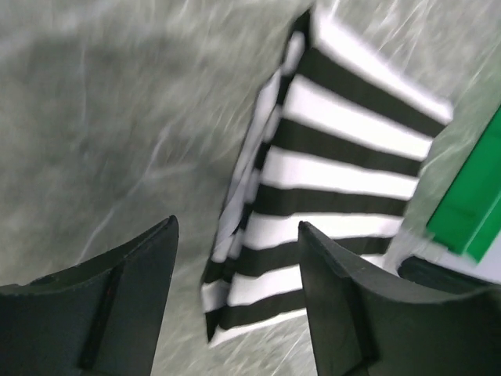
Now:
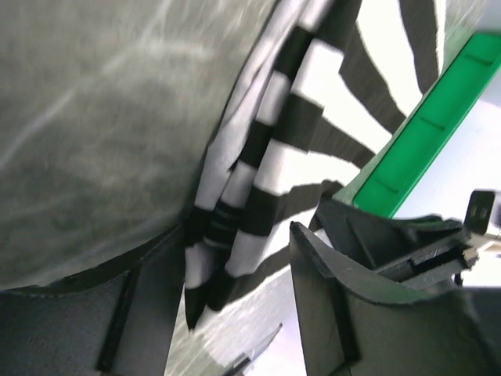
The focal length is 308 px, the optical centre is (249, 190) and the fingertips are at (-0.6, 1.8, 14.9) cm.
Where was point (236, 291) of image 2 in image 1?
[237, 317]
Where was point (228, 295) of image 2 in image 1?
[230, 320]
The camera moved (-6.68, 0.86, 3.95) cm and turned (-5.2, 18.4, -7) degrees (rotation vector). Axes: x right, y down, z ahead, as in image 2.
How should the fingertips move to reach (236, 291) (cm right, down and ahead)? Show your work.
Match in image 1: (237, 317)
Lens distortion: small
Without the rotation = (237, 317) rotated by (5.2, -18.4, 7) degrees = (121, 285)
Parallax in x = 121 - 236 = -115 px
Pixels from centre = 121 - 249 = -128 px
Depth = (focal length * move right - pixels from centre * move ahead) / parallax = (308 * (-6.68) - (-128) * 3.95) / (-115) = (-2057.44 - (-505.6)) / (-115) = -1551.84 / (-115) = 13.5 cm
Right of the camera = (x - centre x) * depth / focal length = (236 - 249) * 13.5 / 308 = -0.6 cm
Down from the camera = (y - centre y) * depth / focal length = (291 - 190) * 13.5 / 308 = 4.4 cm
From the fingertips = (right, down, depth) - fingertips = (-0.6, 4.4, 13.5) - (-0.6, 1.8, 14.9) = (0.0, 2.6, -1.4) cm
Between the fingers? maybe
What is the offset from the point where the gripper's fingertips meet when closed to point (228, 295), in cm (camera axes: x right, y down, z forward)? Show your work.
Match in image 1: (230, 320)
Lens distortion: small
Without the rotation = (230, 320) rotated by (5.2, -18.4, 7) degrees = (112, 288)
Parallax in x = 112 - 228 = -116 px
Pixels from centre = 112 - 249 = -137 px
Depth = (focal length * move right - pixels from centre * move ahead) / parallax = (308 * (-6.68) - (-137) * 3.95) / (-116) = (-2057.44 - (-541.15)) / (-116) = -1516.29 / (-116) = 13.1 cm
Right of the camera = (x - centre x) * depth / focal length = (228 - 249) * 13.1 / 308 = -0.9 cm
Down from the camera = (y - centre y) * depth / focal length = (295 - 190) * 13.1 / 308 = 4.5 cm
From the fingertips = (right, down, depth) - fingertips = (-0.9, 4.5, 13.1) - (-0.6, 1.8, 14.9) = (-0.3, 2.7, -1.8) cm
Between the fingers? maybe
